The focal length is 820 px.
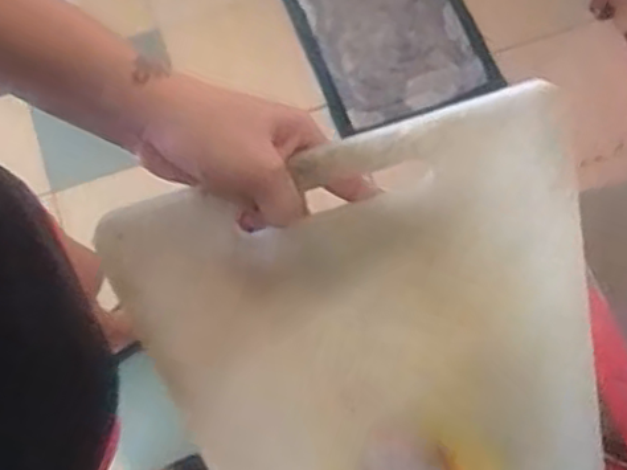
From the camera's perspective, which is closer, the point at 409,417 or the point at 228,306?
the point at 228,306

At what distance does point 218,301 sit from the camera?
18.48 inches

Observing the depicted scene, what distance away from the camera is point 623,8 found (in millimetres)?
1767

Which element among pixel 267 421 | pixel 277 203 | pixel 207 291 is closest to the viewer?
pixel 277 203

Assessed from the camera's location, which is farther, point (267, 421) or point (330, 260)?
point (267, 421)

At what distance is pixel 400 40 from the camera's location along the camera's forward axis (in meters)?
1.846

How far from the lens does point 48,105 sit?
415mm

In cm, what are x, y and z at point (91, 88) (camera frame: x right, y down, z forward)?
(-11.0, -7.3, 40.6)

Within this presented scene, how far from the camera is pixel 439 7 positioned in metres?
1.838

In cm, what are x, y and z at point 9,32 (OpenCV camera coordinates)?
(-14.8, -9.8, 40.1)

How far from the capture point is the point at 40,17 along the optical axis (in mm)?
399

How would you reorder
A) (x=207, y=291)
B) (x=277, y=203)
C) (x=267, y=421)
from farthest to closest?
(x=267, y=421) → (x=207, y=291) → (x=277, y=203)

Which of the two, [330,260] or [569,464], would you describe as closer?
[330,260]

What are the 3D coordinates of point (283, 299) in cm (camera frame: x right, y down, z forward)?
(-1.7, 3.8, 47.2)

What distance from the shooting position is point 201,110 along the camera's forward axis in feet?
1.332

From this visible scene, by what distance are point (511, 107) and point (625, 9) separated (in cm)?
151.4

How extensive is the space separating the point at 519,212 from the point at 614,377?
0.231 metres

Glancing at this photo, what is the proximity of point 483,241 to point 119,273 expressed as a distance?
0.674 ft

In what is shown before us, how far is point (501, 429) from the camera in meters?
0.533

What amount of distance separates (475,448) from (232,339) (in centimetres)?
18.3

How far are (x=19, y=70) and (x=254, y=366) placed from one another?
0.706ft

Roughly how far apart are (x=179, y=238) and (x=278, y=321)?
0.263 feet

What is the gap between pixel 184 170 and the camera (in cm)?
42.0
